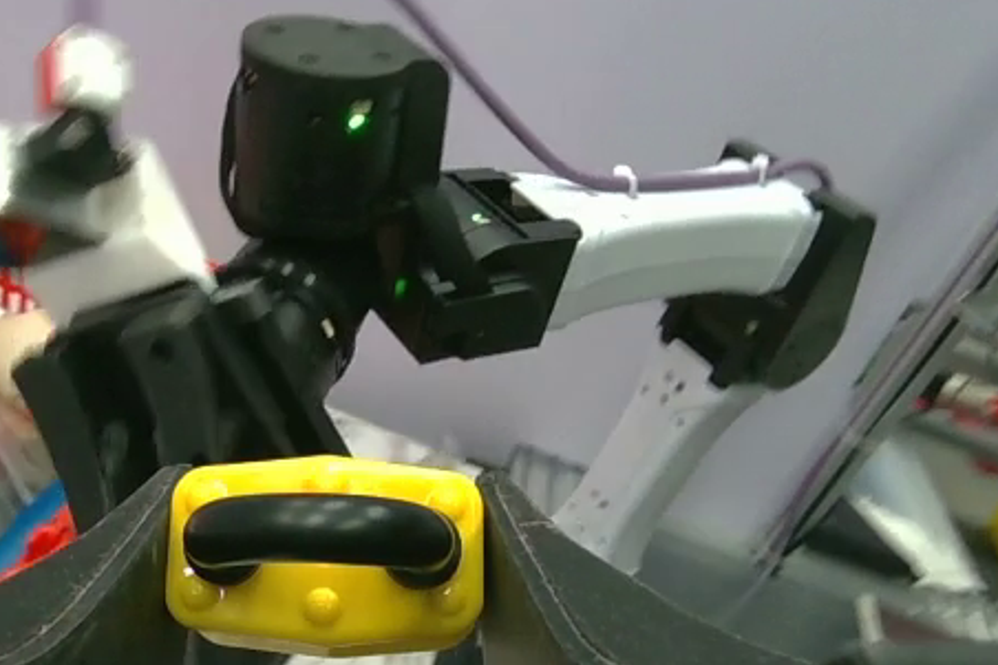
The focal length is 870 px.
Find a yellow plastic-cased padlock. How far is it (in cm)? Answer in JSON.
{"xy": [296, 606], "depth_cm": 12.2}
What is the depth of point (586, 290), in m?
0.392
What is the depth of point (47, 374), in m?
0.250
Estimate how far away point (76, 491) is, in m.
0.255
